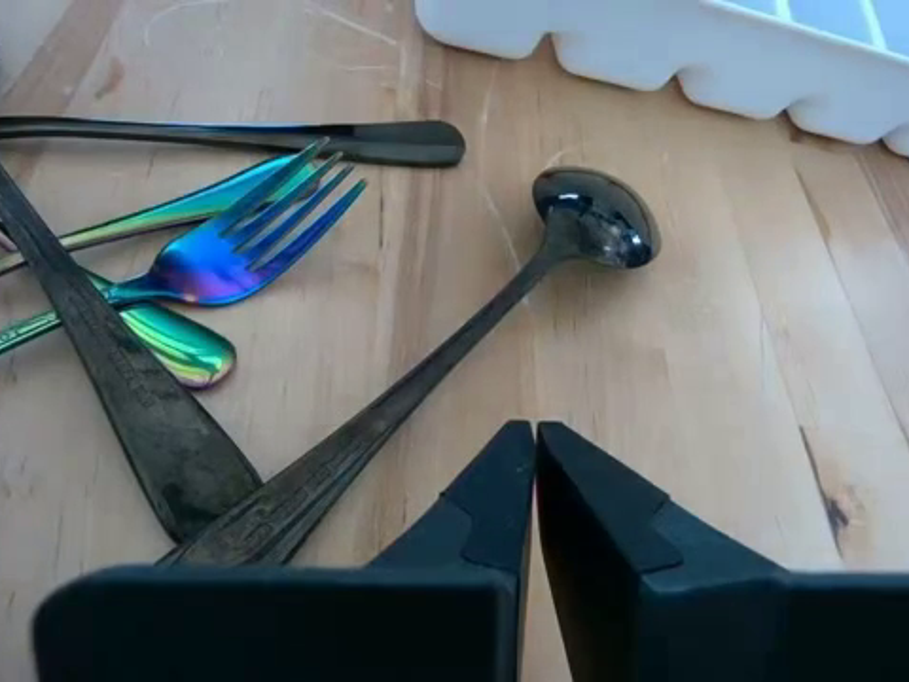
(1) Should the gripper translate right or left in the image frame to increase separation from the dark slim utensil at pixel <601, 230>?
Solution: Left
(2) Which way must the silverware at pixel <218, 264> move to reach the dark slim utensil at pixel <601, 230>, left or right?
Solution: Right
